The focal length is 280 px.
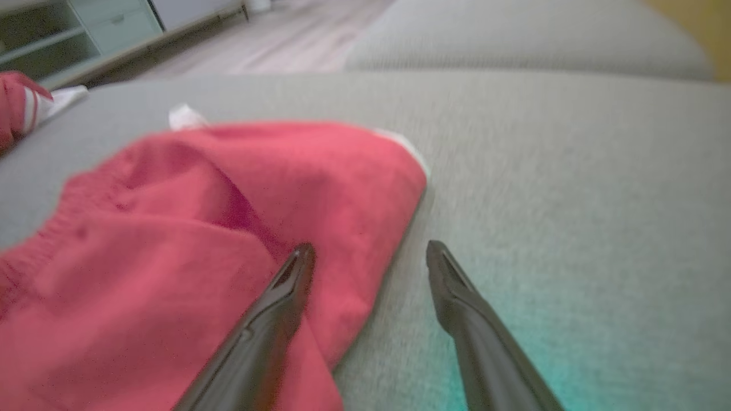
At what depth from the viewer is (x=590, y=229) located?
119mm

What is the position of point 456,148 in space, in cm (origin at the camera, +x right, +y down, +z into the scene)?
(5.3, -4.7, 16.5)

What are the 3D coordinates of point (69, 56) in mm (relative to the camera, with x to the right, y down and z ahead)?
(-1649, -960, 1460)

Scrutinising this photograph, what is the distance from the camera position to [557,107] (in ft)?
0.62

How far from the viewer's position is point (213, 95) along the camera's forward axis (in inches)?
11.16

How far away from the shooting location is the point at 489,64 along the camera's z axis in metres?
0.40

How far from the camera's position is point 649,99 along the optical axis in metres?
0.19

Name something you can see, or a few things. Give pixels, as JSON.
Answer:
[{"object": "red cloth", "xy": [200, 228]}]

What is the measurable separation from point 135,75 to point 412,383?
246.3cm

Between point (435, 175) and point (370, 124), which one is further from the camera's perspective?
point (370, 124)

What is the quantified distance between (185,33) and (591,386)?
125.12 inches

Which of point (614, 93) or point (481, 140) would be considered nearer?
point (481, 140)

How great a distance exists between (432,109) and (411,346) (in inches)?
6.53

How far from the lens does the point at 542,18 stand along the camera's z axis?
1.350ft

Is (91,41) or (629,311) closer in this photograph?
(629,311)

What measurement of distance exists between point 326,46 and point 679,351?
1956 mm

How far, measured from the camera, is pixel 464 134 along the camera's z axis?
174 millimetres

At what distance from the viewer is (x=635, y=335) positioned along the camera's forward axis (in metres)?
0.09
